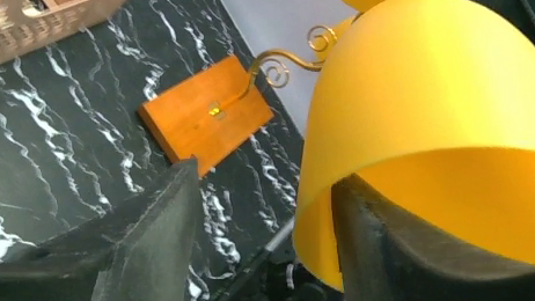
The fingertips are 38 centimetres off the work surface.
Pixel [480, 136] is 45 centimetres above the work surface.
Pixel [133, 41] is 0 centimetres above the work surface.
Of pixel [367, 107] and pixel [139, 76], pixel [367, 107] is higher.
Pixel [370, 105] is 43 centimetres above the work surface.
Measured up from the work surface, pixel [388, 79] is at 43 centimetres.
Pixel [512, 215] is 43 centimetres above the work surface.
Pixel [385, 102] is 43 centimetres above the work surface.
